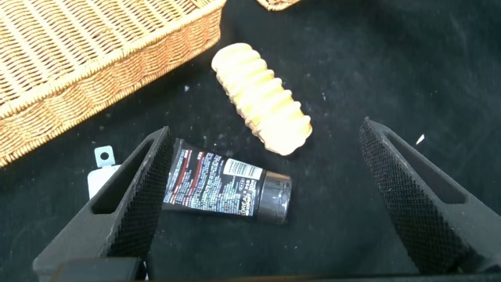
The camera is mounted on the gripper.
Edge to edge, the ridged bread roll spans 6.2 cm.
The real-world length of the ridged bread roll comes to approximately 14.3 cm.
From where the picture was taken, the ridged bread roll is about 27.2 cm away.
The photo places the black tube at a depth of 24.3 cm.
